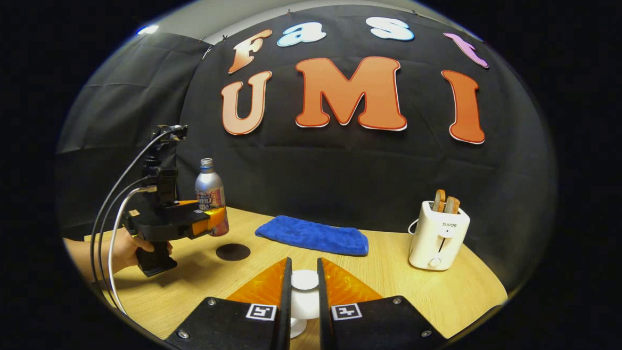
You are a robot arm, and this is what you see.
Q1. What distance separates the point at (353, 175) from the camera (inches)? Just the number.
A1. 20.2

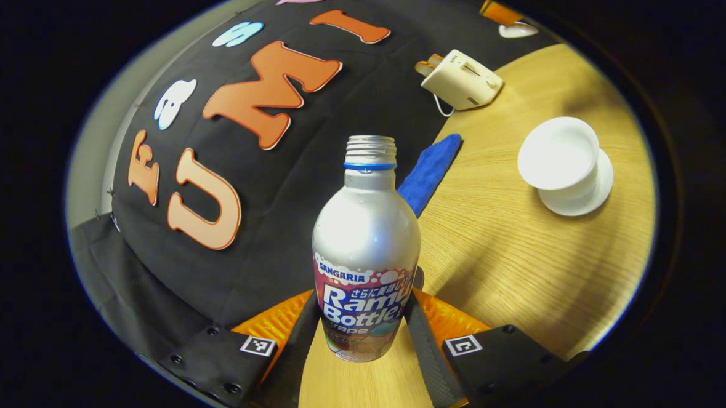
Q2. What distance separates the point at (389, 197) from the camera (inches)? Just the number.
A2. 3.6

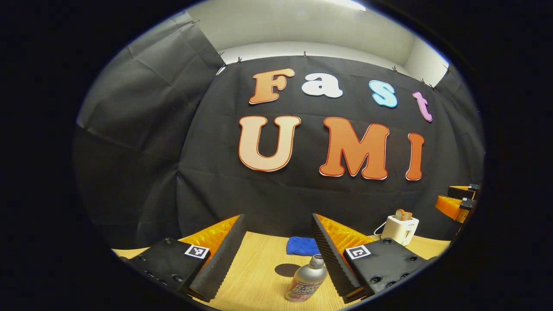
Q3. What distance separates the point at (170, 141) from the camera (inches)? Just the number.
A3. 20.4

